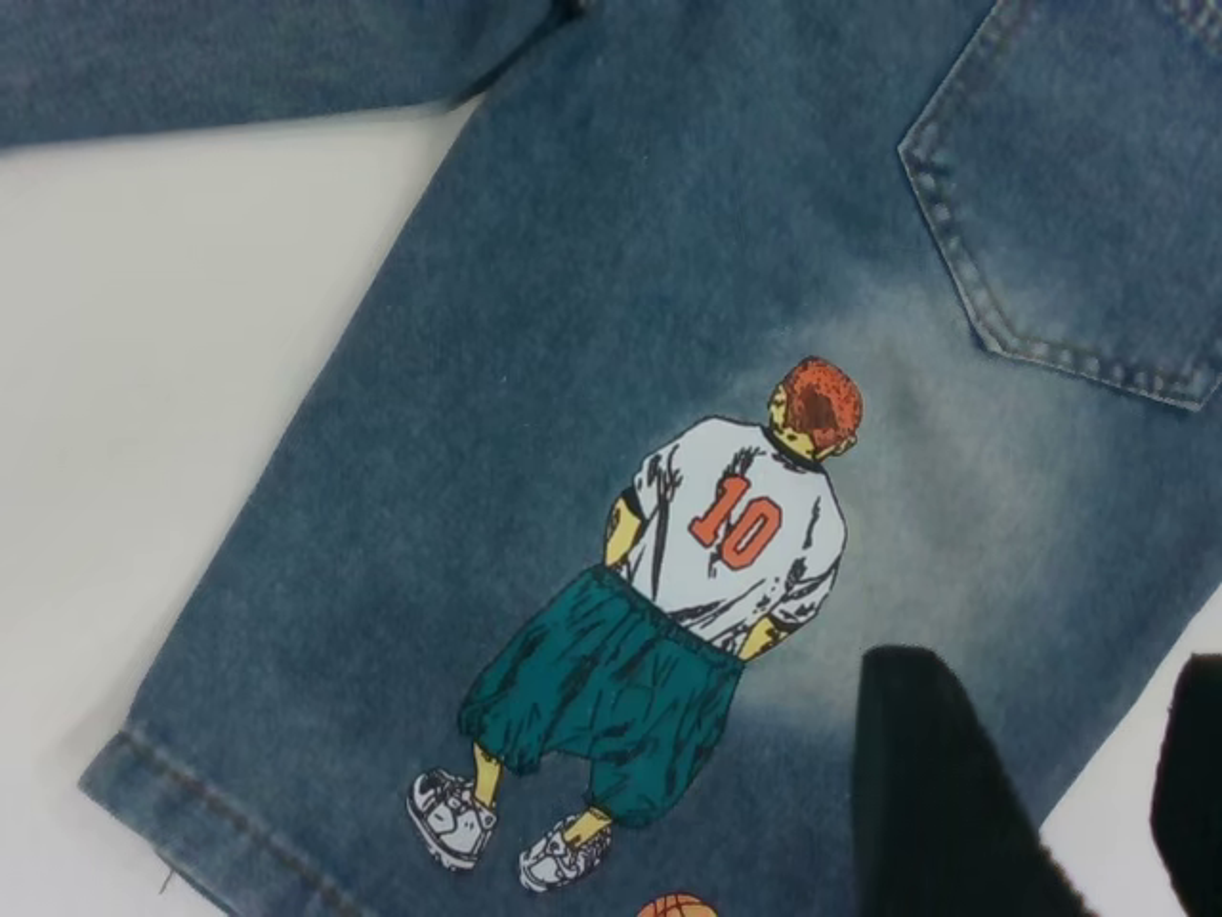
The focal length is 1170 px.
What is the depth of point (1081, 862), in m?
0.33
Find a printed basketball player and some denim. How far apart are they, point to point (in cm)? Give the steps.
Printed basketball player: pixel (617, 679), depth: about 30.9 cm
Denim: pixel (690, 199), depth: about 33.1 cm
Gap in the image plane: about 13.4 cm
Depth gap = 33.1 - 30.9 = 2.2 cm
Straight-line distance = sqrt(gap in the image plane^2 + depth gap^2) = sqrt(13.4^2 + 2.2^2) = 13.6 cm
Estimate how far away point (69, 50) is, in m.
0.31
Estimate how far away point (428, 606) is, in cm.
30.7
